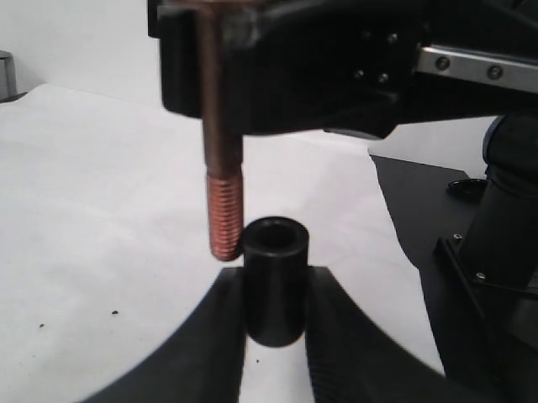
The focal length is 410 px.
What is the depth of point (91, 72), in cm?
69.3
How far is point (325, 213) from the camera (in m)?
0.469
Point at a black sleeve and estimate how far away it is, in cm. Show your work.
Pixel: (275, 290)
Edge pixels: (275, 217), (275, 347)
Apparent span = 347 − 217 = 130 px
Actual span ≈ 3.5 cm
Depth = focal length × actual span / apparent span = 410 × 3.5 / 130 = 11.0 cm
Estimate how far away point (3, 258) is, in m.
0.322
